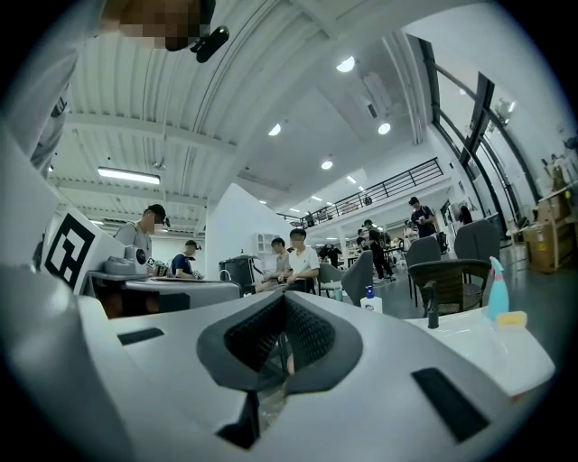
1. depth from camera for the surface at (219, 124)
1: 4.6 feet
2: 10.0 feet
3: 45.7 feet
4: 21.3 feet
1
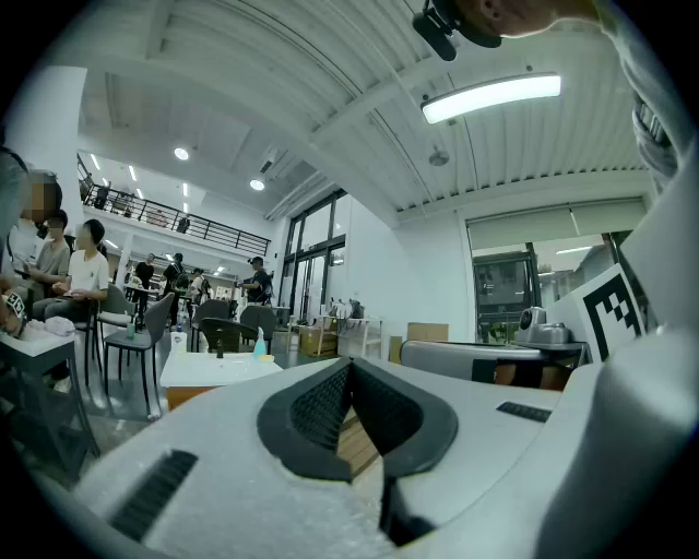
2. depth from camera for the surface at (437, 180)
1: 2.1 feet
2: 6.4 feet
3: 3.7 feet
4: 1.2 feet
2
